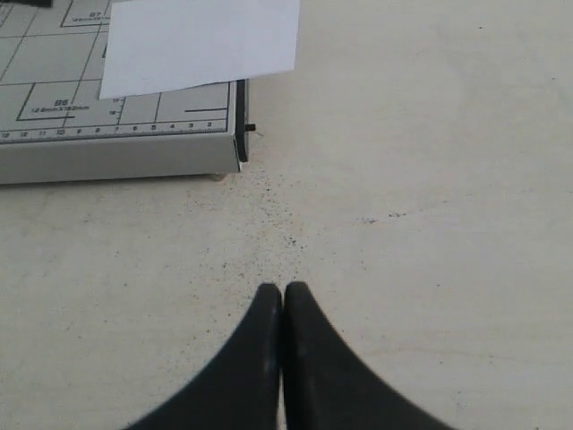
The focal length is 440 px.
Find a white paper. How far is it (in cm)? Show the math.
Location: (167, 45)
Opposite edges: (106, 49), (295, 49)
Size in the image = 295 - 106 = 189 px
Real size: about 12.1 cm
Distance from the camera = focal length * real size / size in the image = 440 * 12.1 / 189 = 28.2 cm
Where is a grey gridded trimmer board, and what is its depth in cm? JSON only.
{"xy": [60, 133], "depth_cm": 23.9}
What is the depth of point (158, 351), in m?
0.20
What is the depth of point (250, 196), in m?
0.26
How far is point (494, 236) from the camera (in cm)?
23.1
